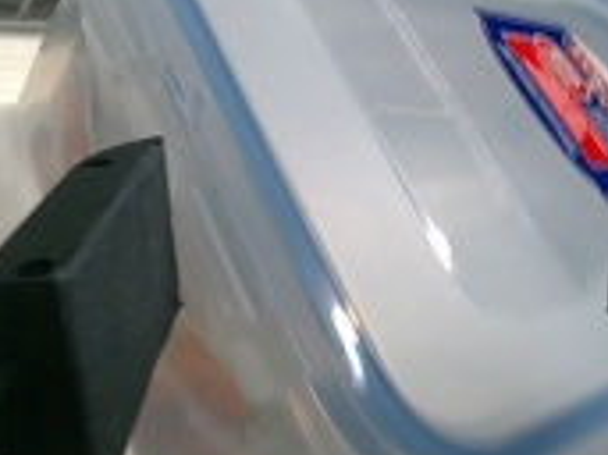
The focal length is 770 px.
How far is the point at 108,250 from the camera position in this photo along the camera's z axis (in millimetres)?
91

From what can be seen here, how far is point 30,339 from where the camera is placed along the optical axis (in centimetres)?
8.0

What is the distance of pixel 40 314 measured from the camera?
0.079 metres

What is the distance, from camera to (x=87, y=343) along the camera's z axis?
0.083 m

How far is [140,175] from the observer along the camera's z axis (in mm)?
106

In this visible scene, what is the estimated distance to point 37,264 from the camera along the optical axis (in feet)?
0.269

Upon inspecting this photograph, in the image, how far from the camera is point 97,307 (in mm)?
87

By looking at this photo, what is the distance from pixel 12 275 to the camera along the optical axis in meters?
0.079

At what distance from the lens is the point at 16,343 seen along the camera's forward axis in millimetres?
80
